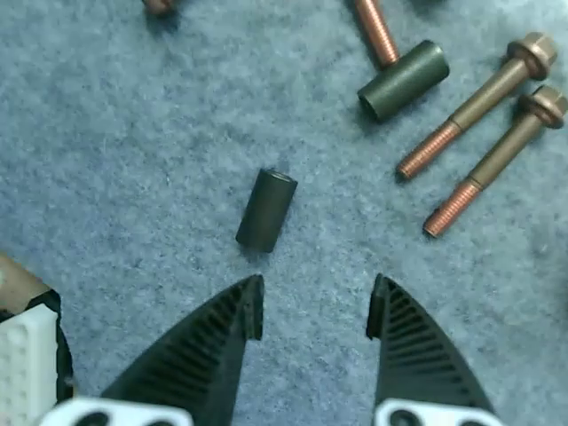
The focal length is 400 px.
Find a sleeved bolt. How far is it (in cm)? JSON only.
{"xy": [404, 80], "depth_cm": 16.0}
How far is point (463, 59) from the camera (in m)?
0.170
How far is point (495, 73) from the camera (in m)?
0.170
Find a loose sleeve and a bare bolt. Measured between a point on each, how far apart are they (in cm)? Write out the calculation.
Loose sleeve: at (267, 210), depth ≈ 17.1 cm
Bare bolt: at (468, 114), depth ≈ 16.5 cm
Offset in the image plane ≈ 9.2 cm
Depth offset = 17.1 - 16.5 = 0.6 cm
Straight-line distance = sqrt(offset in the image plane^2 + depth offset^2) = sqrt(9.2^2 + 0.6^2) = 9.2 cm
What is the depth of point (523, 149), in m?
0.173
